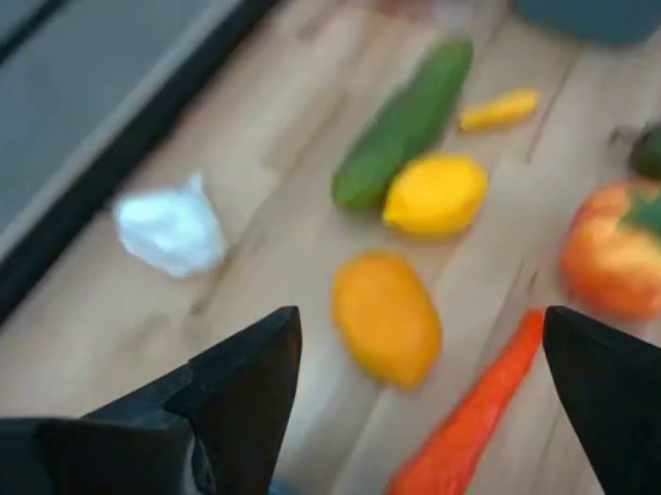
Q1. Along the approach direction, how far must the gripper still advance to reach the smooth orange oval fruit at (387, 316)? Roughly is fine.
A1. 11 cm in the pointing direction.

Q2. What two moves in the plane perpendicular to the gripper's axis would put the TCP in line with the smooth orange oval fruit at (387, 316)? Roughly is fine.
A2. The gripper should go 1 cm to the left and 6 cm down.

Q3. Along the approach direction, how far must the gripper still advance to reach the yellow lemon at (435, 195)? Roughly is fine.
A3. 17 cm in the pointing direction.

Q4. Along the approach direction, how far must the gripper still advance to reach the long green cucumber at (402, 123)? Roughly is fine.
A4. 21 cm in the pointing direction.

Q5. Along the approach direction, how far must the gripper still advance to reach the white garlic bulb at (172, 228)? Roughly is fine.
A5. 15 cm in the pointing direction.

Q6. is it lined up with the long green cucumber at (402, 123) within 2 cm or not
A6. No

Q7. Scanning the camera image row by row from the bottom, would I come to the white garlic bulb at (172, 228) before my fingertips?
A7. No.

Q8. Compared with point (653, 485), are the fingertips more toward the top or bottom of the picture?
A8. The fingertips are closer to the top edge than point (653, 485).

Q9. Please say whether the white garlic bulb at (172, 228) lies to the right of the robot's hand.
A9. No

